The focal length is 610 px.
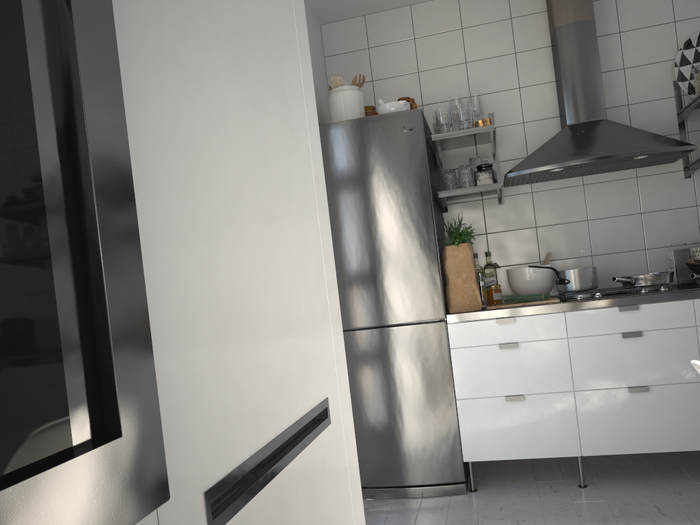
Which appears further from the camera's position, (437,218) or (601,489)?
(437,218)

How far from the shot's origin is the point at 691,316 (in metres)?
2.57

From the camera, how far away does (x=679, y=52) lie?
3.12m

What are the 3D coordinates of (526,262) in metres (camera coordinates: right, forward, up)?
(0.97, 3.34, 0.13)

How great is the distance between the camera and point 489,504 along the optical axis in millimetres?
2653

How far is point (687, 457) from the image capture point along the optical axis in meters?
2.95

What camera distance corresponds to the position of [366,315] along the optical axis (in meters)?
2.86

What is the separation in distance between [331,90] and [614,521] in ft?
7.53

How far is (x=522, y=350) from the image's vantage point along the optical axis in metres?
2.72

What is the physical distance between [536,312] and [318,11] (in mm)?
2060

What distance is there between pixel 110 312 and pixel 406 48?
11.0 feet

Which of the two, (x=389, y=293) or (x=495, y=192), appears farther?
(x=495, y=192)

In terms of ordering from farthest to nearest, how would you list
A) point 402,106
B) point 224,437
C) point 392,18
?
point 392,18 → point 402,106 → point 224,437

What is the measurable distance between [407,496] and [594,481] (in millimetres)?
856

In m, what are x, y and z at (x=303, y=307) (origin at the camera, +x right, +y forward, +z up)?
(-0.07, 0.94, -0.03)

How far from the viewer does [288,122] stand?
38.7 inches

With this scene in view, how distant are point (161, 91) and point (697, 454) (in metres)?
3.22

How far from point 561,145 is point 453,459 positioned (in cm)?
160

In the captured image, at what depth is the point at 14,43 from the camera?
0.40 meters

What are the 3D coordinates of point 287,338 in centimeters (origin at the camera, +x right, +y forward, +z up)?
(-9, 86, -7)

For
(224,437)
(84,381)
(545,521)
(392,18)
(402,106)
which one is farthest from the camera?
(392,18)

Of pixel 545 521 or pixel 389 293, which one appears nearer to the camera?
pixel 545 521

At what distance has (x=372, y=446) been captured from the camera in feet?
9.41
